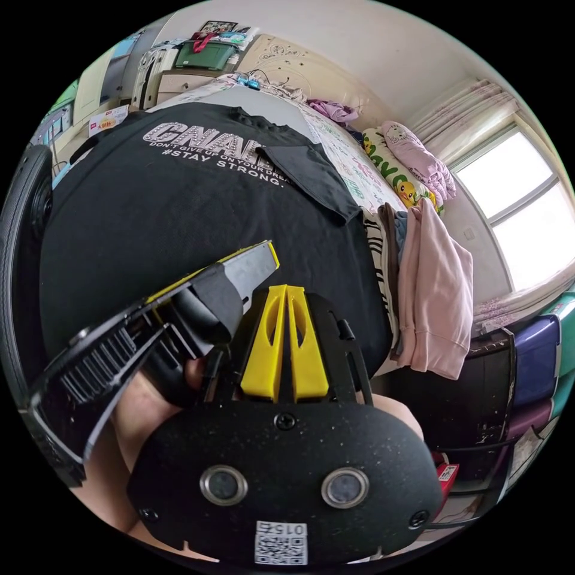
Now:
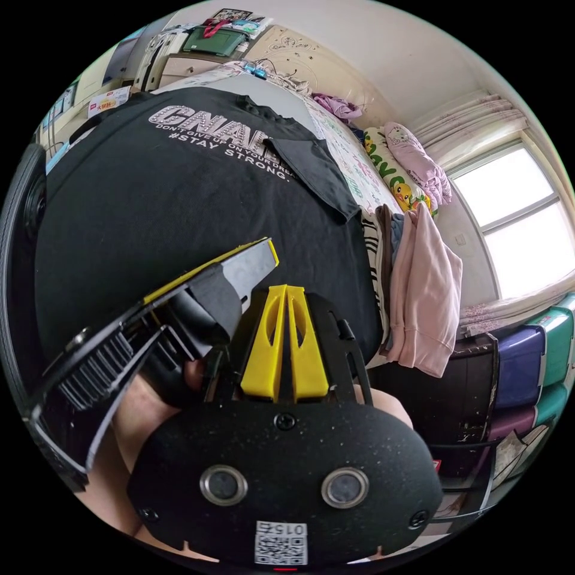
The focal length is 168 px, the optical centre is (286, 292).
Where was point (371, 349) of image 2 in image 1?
[379, 354]
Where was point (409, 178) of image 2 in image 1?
[411, 176]
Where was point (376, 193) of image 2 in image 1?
[378, 193]
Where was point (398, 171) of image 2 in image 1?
[399, 170]
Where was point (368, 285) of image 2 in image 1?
[373, 287]
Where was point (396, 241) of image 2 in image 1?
[401, 239]
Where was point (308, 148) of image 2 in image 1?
[304, 153]
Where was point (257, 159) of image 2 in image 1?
[250, 168]
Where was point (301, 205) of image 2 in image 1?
[296, 209]
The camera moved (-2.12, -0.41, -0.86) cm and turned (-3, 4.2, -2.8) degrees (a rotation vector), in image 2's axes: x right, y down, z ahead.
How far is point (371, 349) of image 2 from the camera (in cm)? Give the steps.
In image 1: (379, 354)
Lens distortion: too large to triangulate
Depth ≈ 30.1 cm
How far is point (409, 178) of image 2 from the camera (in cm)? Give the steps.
In image 1: (411, 176)
Lens distortion: too large to triangulate
Depth ≈ 90.0 cm
